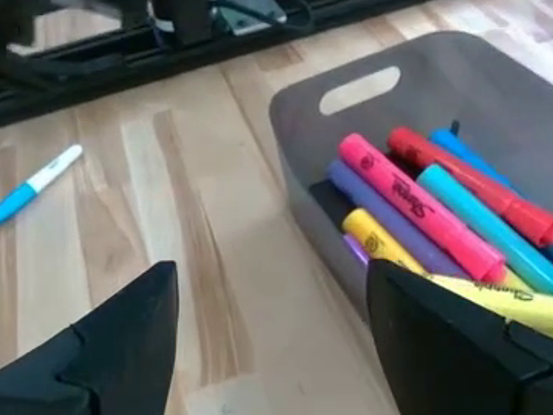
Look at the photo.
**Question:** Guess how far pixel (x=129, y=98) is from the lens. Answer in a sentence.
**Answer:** Pixel (x=129, y=98) sits 16.6 inches from the camera.

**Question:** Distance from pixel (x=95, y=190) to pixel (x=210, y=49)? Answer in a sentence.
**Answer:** The Euclidean distance from pixel (x=210, y=49) to pixel (x=95, y=190) measures 6.6 inches.

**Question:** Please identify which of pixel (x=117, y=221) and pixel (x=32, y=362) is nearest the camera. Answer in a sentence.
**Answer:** Of pixel (x=117, y=221) and pixel (x=32, y=362), nearest the camera position is pixel (x=32, y=362).

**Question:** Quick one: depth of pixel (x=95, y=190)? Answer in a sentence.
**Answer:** The depth of pixel (x=95, y=190) is 14.0 inches.

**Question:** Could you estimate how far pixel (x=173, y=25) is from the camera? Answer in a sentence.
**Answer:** Measured from the camera, pixel (x=173, y=25) is 16.5 inches away.

